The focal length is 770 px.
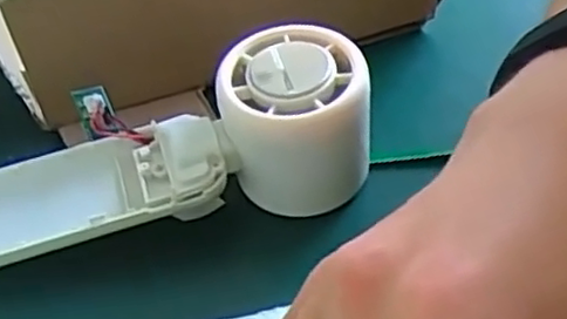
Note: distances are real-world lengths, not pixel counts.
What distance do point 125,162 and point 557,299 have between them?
0.19 meters

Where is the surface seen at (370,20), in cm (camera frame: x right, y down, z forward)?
(4.3, -6.8, 37.5)

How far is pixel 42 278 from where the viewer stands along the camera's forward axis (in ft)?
0.95

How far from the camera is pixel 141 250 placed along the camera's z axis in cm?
29.8

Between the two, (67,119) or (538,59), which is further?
(67,119)

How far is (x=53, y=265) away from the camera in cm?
28.9

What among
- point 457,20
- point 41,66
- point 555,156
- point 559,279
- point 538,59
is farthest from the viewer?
point 457,20

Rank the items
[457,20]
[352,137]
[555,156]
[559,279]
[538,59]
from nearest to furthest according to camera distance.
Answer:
1. [559,279]
2. [555,156]
3. [538,59]
4. [352,137]
5. [457,20]

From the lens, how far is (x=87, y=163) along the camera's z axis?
1.000ft

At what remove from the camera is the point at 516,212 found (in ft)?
0.59

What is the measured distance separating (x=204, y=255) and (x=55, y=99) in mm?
99

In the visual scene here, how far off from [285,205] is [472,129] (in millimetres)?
91

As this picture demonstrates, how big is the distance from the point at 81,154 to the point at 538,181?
0.18 m

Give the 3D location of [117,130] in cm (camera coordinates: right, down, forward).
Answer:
(-6.6, -1.1, 30.9)

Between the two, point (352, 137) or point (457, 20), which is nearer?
point (352, 137)

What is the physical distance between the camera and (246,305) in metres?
0.30

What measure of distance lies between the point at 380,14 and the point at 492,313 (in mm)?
242

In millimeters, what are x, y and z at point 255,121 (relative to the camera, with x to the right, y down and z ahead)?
(-10, -13, 270)

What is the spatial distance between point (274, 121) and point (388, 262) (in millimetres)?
108

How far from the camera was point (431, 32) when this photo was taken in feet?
1.28

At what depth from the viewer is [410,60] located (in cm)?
37.8

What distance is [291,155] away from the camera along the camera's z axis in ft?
0.90

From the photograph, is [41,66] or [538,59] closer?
[538,59]
